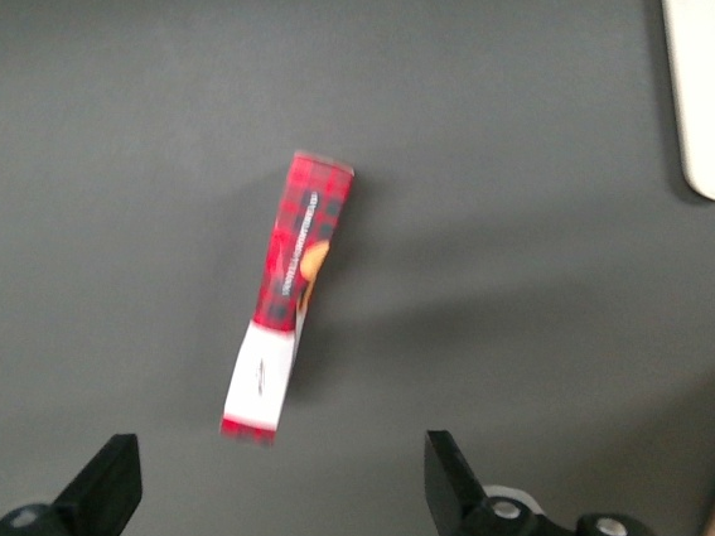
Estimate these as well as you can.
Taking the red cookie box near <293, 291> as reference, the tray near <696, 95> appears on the right side in the photo.
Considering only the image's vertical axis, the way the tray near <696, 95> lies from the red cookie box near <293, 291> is up.
